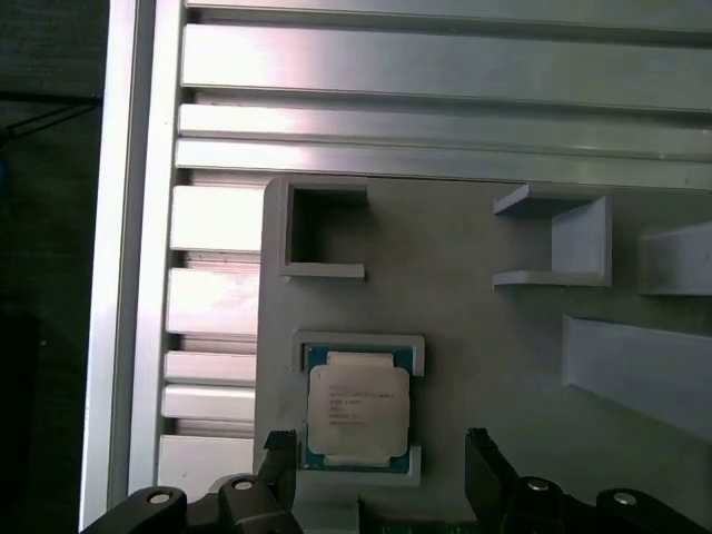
quick q: the cpu at (x=358, y=406) under 4 inches from the cam? Answer yes or no.
no
Which is nearer to the camera, would you say: the grey tray at (x=467, y=256) or the spot at pixel (x=41, y=441)?
grey tray at (x=467, y=256)
I'd like the distance from the camera to the spot at pixel (x=603, y=37). Give it in inches. Number only.
8.5
Nearer to camera: the spot at pixel (x=92, y=156), or the spot at pixel (x=259, y=37)?
spot at pixel (x=259, y=37)
Work out how far the grey tray at (x=467, y=256) is from the cpu at (x=358, y=406). Give it in inches. Number only.
3.3
